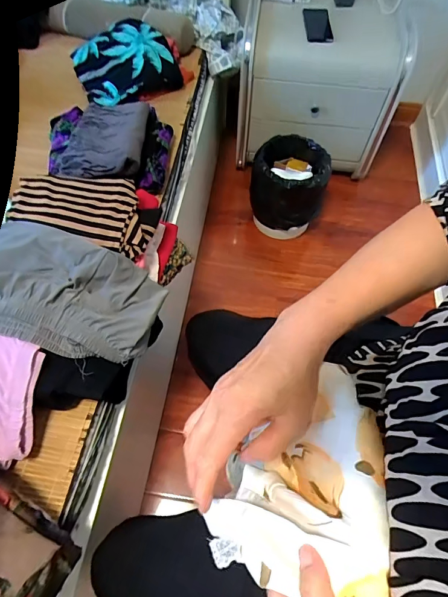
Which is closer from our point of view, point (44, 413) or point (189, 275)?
point (44, 413)

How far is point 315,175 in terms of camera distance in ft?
3.54

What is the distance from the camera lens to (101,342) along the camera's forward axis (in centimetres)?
52.8

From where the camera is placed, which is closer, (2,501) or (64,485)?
(2,501)

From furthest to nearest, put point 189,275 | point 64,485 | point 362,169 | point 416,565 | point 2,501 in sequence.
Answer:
point 362,169 > point 189,275 > point 64,485 > point 2,501 > point 416,565

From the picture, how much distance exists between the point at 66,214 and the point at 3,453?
368 millimetres

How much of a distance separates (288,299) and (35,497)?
87.6 cm

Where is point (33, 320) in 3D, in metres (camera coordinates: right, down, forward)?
(-0.271, 0.031, 0.531)

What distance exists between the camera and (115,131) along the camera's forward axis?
798mm

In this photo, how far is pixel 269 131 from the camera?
1.35 metres

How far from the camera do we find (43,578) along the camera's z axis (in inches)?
16.00

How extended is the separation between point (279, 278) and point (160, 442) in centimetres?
61.4

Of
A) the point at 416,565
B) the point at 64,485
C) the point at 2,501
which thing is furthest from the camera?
the point at 64,485

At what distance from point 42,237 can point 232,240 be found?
796 mm

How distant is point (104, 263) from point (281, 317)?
34.6 cm

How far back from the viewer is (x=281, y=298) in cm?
120.7

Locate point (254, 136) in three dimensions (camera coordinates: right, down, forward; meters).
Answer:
(0.114, -0.605, 1.391)

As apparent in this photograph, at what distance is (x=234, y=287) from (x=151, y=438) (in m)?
0.52

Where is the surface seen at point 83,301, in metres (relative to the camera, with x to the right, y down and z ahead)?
(-0.213, 0.005, 0.562)

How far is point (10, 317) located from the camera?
0.53 meters

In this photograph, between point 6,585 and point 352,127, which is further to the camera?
point 352,127

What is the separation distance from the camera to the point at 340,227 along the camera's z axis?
1.29 m

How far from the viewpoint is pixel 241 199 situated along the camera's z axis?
146.8 cm
